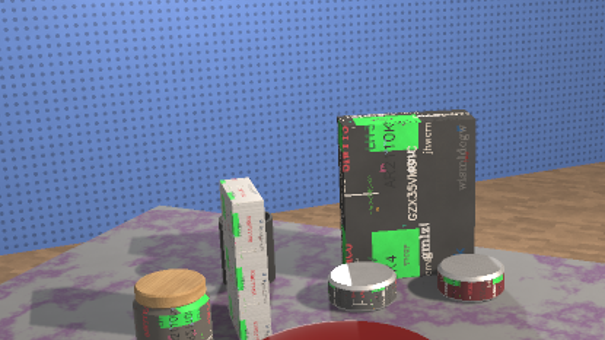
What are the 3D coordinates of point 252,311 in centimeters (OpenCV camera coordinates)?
(-5.4, 15.8, 102.4)

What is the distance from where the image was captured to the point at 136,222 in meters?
1.457

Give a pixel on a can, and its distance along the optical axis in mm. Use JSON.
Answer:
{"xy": [471, 277], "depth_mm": 1093}

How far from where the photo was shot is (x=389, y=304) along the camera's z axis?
3.624 ft

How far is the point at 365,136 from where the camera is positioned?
1.132 meters

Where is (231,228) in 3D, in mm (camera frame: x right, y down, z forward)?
(-77, 65, 1013)

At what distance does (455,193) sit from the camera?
1163 millimetres

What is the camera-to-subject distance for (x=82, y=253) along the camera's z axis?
1.340 metres

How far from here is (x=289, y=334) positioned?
3.325 ft

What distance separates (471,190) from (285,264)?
0.918 ft

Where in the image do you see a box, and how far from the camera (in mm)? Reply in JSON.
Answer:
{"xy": [245, 259], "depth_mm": 1005}

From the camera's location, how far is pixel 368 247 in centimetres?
117.3

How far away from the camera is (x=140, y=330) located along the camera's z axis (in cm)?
95.0
